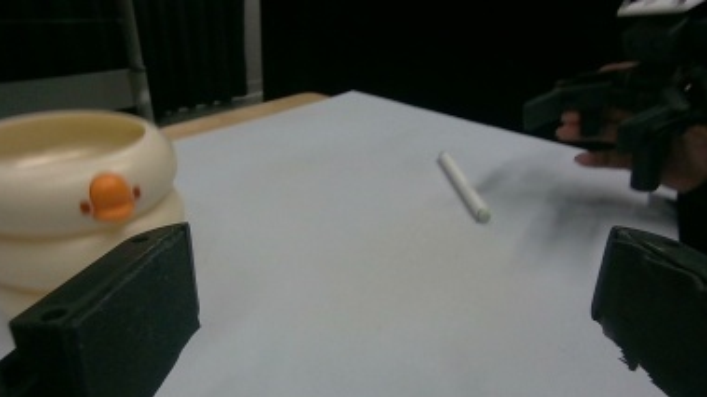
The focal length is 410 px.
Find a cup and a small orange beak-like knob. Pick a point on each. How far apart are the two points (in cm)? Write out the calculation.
Cup: pixel (58, 200), depth ≈ 17.4 cm
Small orange beak-like knob: pixel (110, 196), depth ≈ 18.2 cm
Offset across the image ≈ 1.8 cm
Depth offset = 18.2 - 17.4 = 0.8 cm
Straight-line distance = sqrt(offset across the image^2 + depth offset^2) = sqrt(1.8^2 + 0.8^2) = 2.0 cm
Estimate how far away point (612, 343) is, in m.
0.252
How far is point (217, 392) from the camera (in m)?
0.201
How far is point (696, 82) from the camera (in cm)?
31.1
